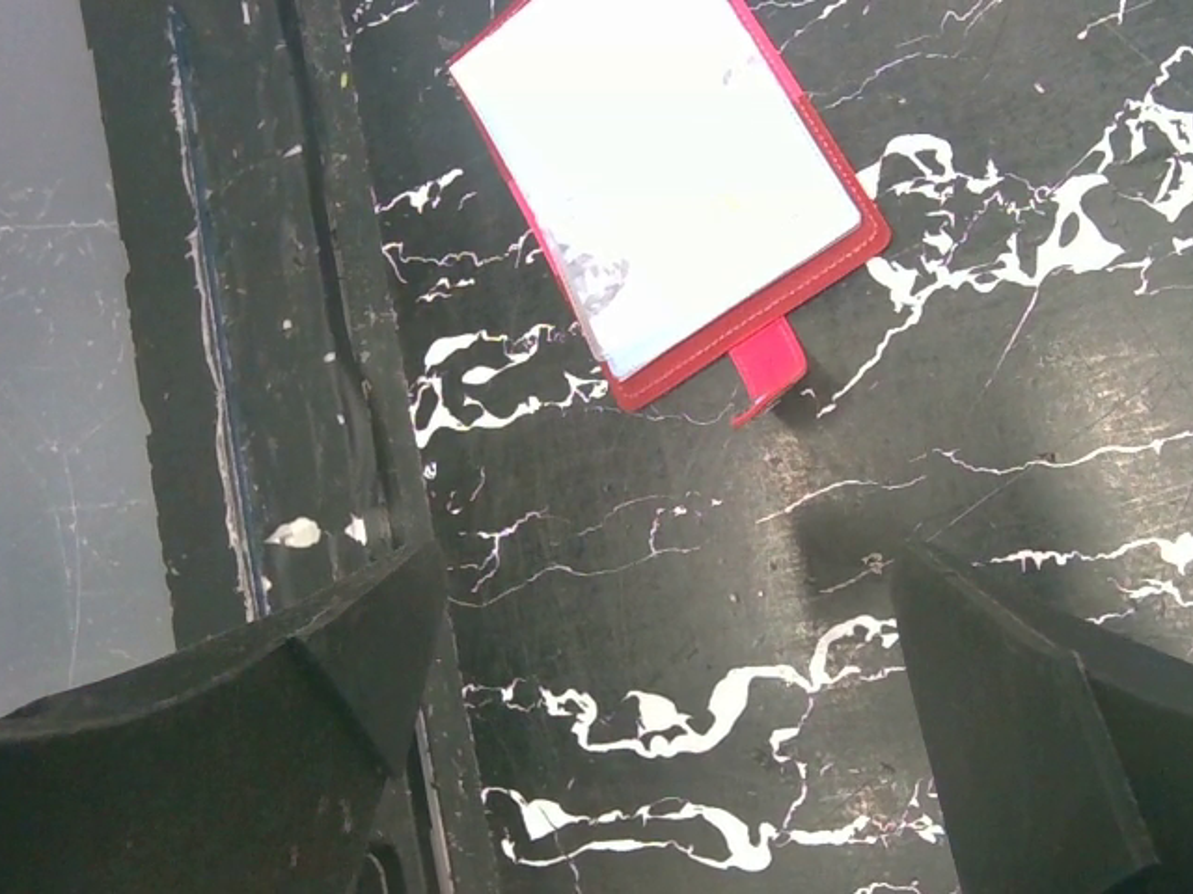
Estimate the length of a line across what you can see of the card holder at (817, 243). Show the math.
Physical size ≈ 10.3 cm
Edges: (544, 255), (819, 116)
Size in pixels = √((819 − 544)² + (255 − 116)²) = 308 px
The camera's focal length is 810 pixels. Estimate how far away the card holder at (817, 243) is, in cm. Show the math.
Distance = focal length × physical size ÷ size in pixels = 810 × 10.3 ÷ 308 = 27.1 cm
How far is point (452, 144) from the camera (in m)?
0.316
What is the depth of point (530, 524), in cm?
29.6
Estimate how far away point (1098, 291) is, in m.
0.225
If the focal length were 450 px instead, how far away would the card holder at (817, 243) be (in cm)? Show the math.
Distance = focal length × physical size ÷ size in pixels = 450 × 10.3 ÷ 308 = 15.0 cm
